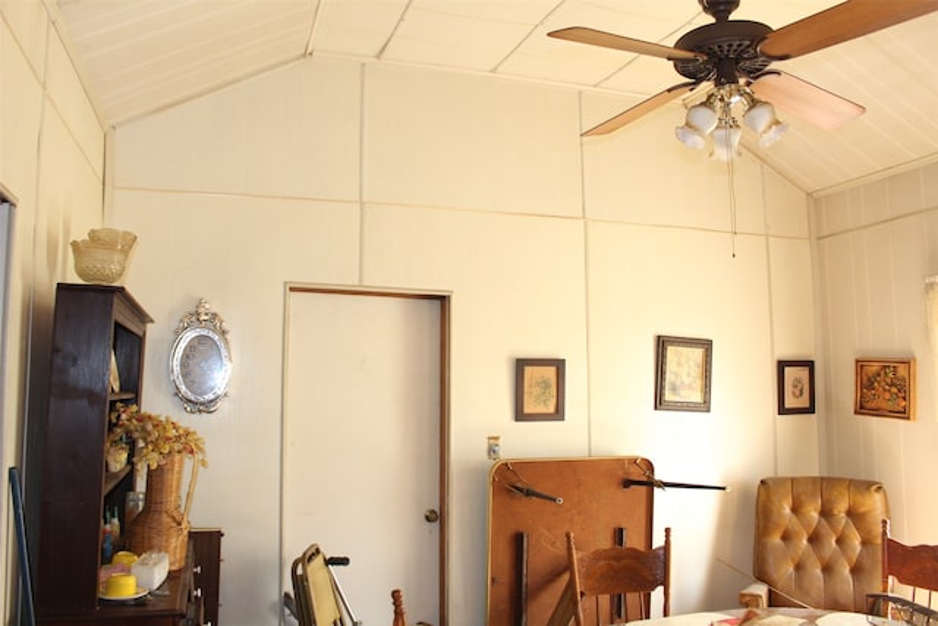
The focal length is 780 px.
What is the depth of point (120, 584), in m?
2.400
